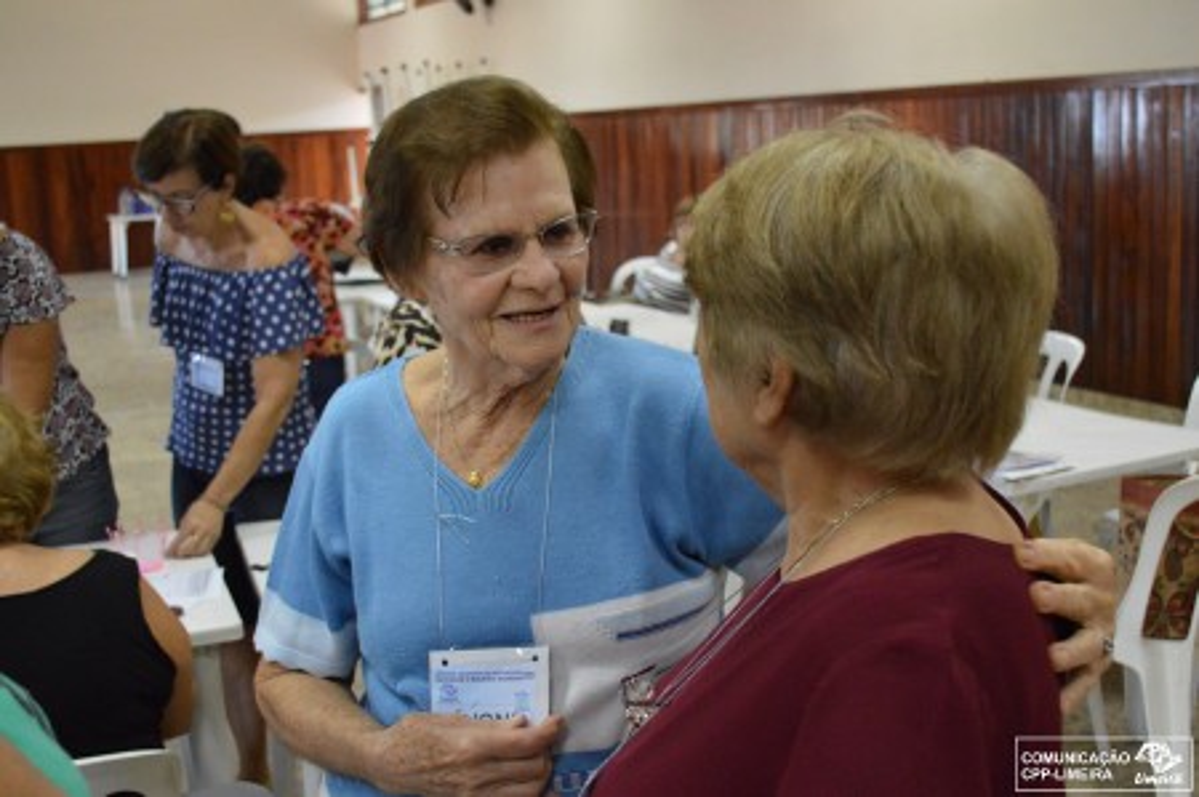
Prompt: Determine the length of the printed name badge at pixel (491, 683). Give it in m.
Response: 0.09 metres

Prompt: Depth to the eyeglasses at pixel (515, 243), please. Give it in m.
Response: 1.64 metres

Prompt: How far is it from the printed name badge at pixel (491, 683) over to the eyeglasses at pixel (515, 243)? Give it in m.
Response: 0.35 metres

